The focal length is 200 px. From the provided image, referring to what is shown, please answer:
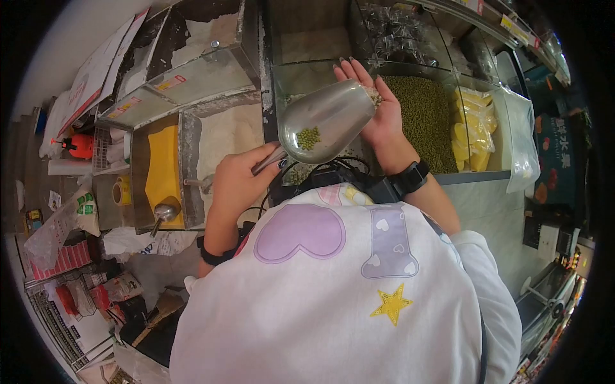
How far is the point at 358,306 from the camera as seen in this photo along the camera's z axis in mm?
126

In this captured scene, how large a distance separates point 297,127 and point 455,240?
10.94 inches

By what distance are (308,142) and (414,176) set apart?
0.168 metres

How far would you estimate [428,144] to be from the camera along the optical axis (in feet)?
1.721

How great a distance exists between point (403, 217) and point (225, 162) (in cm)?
22.1

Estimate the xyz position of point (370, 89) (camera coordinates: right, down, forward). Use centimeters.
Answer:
(11.0, -16.2, 26.3)

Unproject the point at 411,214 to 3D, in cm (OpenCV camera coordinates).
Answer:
(10.7, 2.1, 16.5)

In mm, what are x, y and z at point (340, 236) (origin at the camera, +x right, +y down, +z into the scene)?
(35, 38, 165)

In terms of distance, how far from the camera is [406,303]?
0.123 metres

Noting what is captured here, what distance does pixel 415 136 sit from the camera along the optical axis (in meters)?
0.522

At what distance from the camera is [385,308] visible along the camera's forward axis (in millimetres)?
123

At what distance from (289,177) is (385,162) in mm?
420

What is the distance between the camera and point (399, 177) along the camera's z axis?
262 millimetres

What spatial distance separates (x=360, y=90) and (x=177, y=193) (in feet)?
2.243

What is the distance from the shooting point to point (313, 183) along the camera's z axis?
0.328m

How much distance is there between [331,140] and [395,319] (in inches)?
10.05

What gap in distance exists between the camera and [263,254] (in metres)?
0.163

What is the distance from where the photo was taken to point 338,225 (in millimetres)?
170
